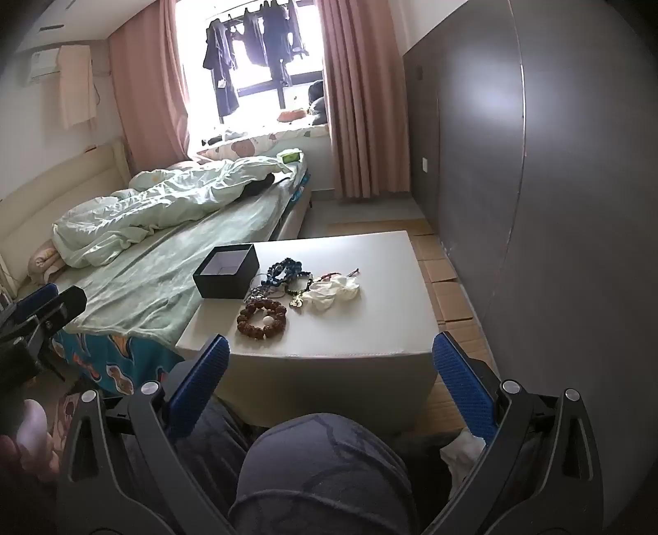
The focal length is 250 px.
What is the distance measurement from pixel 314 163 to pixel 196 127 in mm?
1349

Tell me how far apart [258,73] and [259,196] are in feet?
7.203

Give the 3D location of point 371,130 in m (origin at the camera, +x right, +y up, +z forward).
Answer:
(0.306, 0.960, 1.633)

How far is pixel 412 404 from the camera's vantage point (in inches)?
15.60

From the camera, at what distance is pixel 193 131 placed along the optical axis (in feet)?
6.094

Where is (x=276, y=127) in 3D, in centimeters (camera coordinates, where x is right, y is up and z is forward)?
(-49.6, 128.0, 209.9)

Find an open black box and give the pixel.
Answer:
(226, 272)

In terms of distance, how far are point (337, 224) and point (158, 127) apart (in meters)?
1.854

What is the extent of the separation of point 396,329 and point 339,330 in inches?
3.38

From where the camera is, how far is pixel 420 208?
68.65 inches

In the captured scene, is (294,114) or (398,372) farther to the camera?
(294,114)

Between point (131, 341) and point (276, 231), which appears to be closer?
point (131, 341)

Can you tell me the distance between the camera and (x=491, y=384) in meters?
0.067

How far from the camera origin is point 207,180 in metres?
1.344

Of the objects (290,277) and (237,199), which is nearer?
(290,277)

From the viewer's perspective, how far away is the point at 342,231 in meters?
1.621

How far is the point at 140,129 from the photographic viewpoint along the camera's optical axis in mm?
1630

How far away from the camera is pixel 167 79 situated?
1.383 m

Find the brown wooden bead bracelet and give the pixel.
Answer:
(261, 319)
